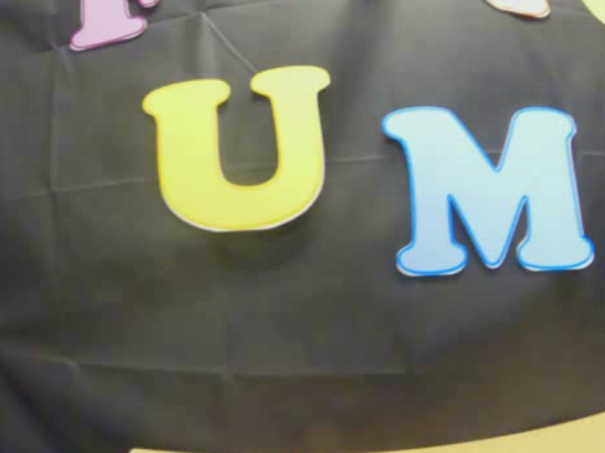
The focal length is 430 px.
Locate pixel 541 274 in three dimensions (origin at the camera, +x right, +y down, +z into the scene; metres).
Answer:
(0.502, 0.089, 0.756)

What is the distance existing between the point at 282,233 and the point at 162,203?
25.5 cm

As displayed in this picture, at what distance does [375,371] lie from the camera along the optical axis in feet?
2.49

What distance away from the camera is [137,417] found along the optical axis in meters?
0.78

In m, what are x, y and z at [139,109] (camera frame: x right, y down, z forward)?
(-0.339, -0.303, 0.835)

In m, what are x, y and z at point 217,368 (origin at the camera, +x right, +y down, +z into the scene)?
(-0.161, 0.322, 0.775)

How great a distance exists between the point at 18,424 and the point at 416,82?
4.390ft

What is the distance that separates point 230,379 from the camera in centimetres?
77.2

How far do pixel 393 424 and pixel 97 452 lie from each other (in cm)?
70.1

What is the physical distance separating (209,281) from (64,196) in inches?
15.93

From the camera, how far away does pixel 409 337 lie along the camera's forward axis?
0.76m

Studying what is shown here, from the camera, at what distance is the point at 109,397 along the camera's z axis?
2.570 feet

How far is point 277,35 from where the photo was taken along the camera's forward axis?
0.84 metres

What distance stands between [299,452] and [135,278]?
546 mm

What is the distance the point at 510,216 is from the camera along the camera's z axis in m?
0.76

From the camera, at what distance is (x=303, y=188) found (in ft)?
2.63

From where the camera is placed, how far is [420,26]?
81.5 cm

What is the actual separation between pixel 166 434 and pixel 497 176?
922 millimetres
